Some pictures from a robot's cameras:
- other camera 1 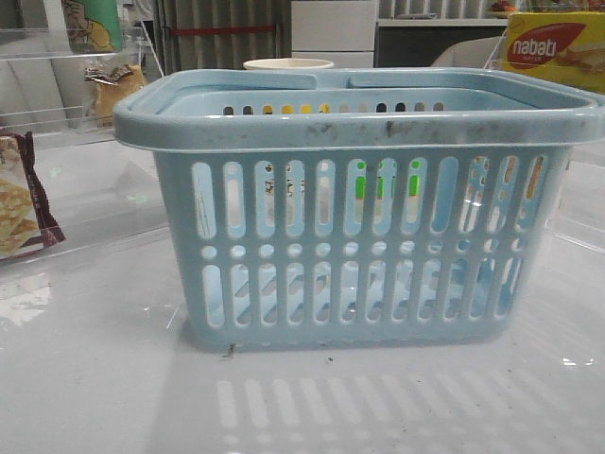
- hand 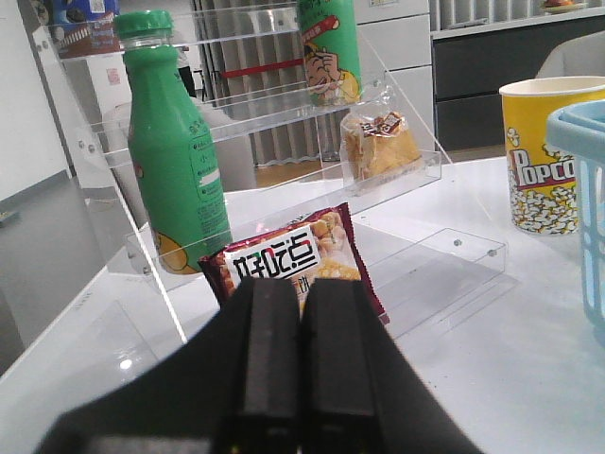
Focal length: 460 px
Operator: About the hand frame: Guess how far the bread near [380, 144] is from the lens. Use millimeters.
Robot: 502 mm
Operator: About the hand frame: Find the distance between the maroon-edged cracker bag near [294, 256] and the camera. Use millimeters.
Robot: 378 mm
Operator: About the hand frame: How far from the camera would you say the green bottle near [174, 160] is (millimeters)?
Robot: 356 mm
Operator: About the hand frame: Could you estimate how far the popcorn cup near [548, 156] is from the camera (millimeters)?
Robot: 536 mm
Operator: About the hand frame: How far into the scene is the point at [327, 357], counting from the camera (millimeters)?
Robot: 82 mm
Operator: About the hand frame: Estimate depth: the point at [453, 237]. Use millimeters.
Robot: 612 mm
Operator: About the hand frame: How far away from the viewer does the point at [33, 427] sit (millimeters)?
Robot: 387 mm
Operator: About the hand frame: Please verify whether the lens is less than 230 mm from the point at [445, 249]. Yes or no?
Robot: no
